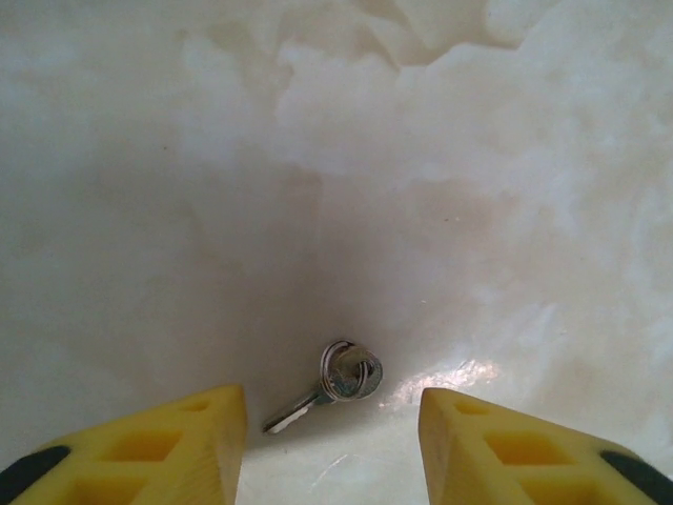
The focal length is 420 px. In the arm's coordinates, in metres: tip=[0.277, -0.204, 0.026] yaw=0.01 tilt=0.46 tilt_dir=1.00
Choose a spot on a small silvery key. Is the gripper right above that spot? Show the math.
Small silvery key: at (342, 380)
Going straight down, the gripper lands at: (319, 384)
Error right in the image ≈ 0.006 m
Error up in the image ≈ 0.001 m
Image right, in the arm's axes = (cos(yaw), sin(yaw)) = (cos(0.01), sin(0.01)) = (1.000, 0.010)
Image up, in the arm's axes = (-sin(yaw), cos(yaw)) = (-0.010, 1.000)
Move = error right × image right + error up × image up = 0.006 × (1.000, 0.010) + 0.001 × (-0.010, 1.000) = (0.006, 0.001) m
Goal = tip + move = (0.277, -0.204) + (0.006, 0.001) = (0.283, -0.203) m
Distance to move = √(0.006² + 0.001²) = 0.006 m
Lined up (within 0.02 m)? 0.006 < 0.02, so yes
